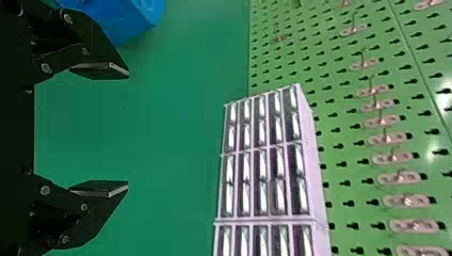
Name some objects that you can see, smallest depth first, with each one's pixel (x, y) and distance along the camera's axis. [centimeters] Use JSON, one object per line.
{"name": "metal pegboard hook", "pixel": [362, 64], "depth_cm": 67.8}
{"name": "metal pegboard hook", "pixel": [354, 29], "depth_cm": 74.5}
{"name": "green pegboard", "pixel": [333, 52], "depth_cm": 75.3}
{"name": "metal pegboard hook", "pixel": [278, 37], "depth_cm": 91.9}

